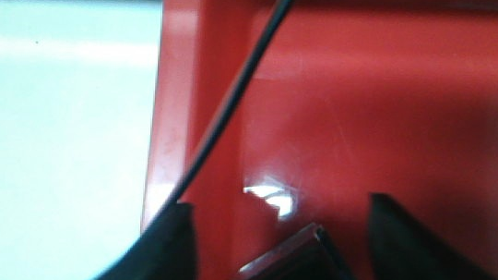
Q1. In the left-right direction, how far is the red tray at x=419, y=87 from the fingers, in inches? Digits only. Use signs: + is right.
A1. 2.0

Q2. What distance along the pointing axis separates the jaws from the red tray, in inches? Digits only.
A2. 2.3

